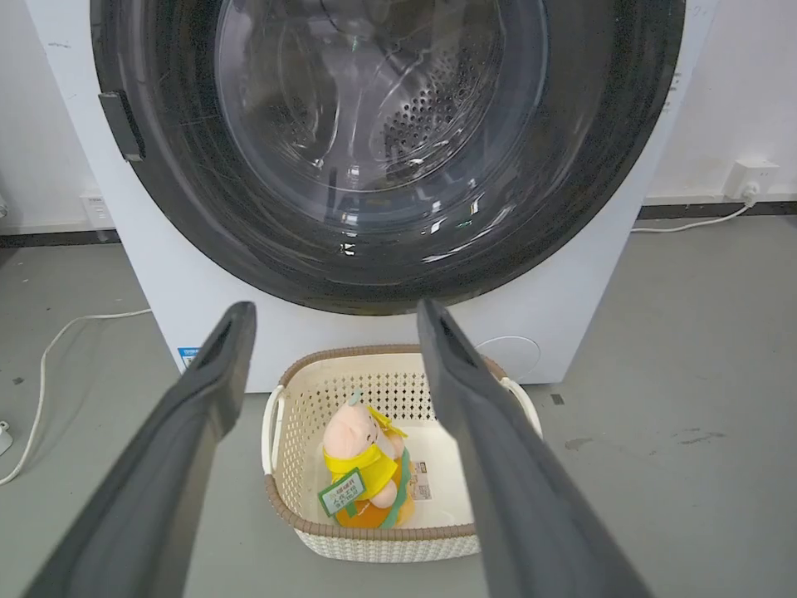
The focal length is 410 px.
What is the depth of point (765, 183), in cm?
94.7
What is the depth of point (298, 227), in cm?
45.2
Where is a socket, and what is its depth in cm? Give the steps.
Location: (750, 179)
Edges: (741, 201), (760, 158)
Span in pixels = sqrt((760 - 741)^2 + (201 - 158)^2) = 47 px
Real span ≈ 10.7 cm
Depth = focal length * real span / span in pixels = 410 * 10.7 / 47 = 93.3 cm
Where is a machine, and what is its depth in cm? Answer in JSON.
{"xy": [363, 154], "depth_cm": 46.2}
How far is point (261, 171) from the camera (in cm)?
43.9
